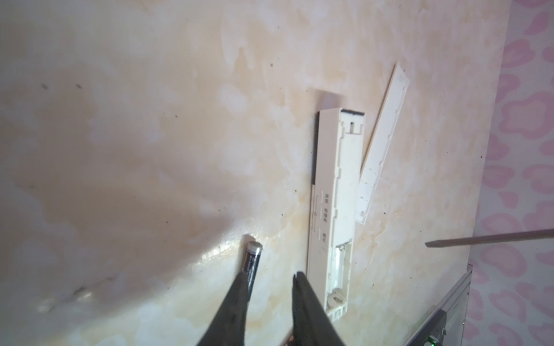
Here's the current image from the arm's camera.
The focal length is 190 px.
Of the two, point column 438, row 78 and point column 86, row 289, the one nearest the camera is point column 86, row 289.
The front-to-back separation from point column 192, row 175 back to point column 409, row 220 is 16.3 centimetres.
From the lens, point column 139, row 59 is about 8.3 centimetres away.
The depth of point column 209, row 57 is 9.9 centimetres.
Relative to the camera, point column 70, row 200 sits at a depth of 7.5 centimetres.
Measured in 3D, the distance from point column 70, row 200 to point column 192, row 175 is 4.8 centimetres.
